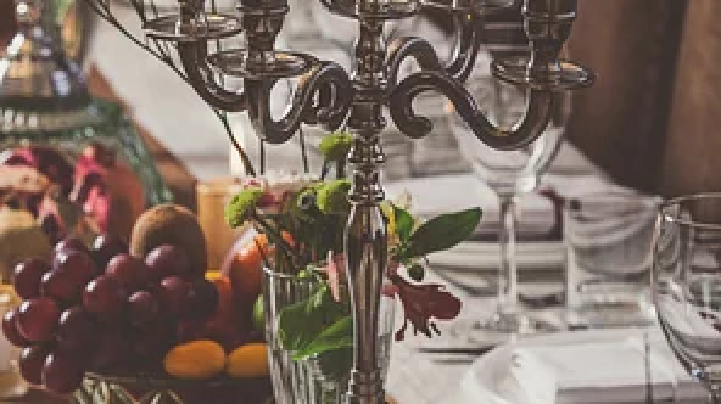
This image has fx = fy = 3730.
Planning a pinch grasp on the floral arrangement near (322, 256): how wide is it?
(A) 6 centimeters
(B) 9 centimeters
(C) 13 centimeters
(D) 4 centimeters
Answer: (C) 13 centimeters
